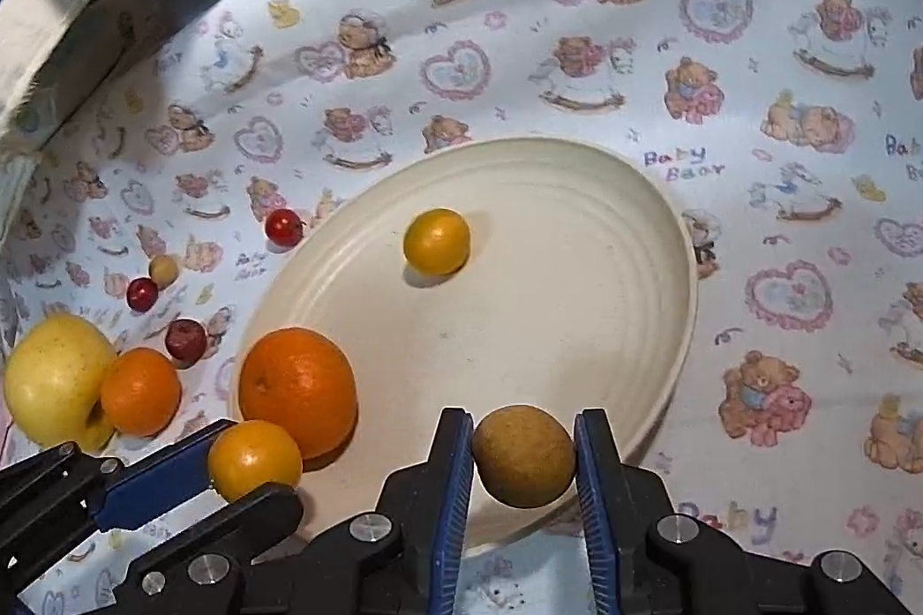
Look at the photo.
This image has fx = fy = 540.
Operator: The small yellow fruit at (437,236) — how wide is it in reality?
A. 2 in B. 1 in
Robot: B. 1 in
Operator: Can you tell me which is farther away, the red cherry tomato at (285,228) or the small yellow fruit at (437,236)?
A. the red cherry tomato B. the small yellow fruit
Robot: A. the red cherry tomato
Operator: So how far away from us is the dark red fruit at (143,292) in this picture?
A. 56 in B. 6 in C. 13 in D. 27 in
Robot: C. 13 in
